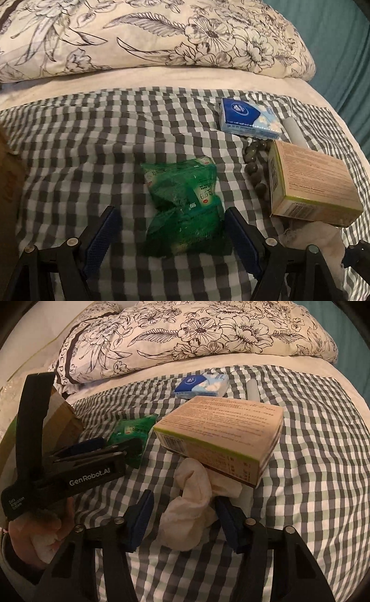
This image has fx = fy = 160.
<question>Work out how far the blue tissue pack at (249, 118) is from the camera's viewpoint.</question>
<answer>Close to 17.5 cm.</answer>
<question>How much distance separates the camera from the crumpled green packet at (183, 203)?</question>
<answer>It's about 10.4 cm away.</answer>
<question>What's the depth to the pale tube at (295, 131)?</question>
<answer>Its depth is about 20.0 cm.</answer>
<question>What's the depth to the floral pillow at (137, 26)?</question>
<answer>I'd estimate 20.4 cm.</answer>
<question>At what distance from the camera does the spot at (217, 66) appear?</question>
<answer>The depth is 31.0 cm.</answer>
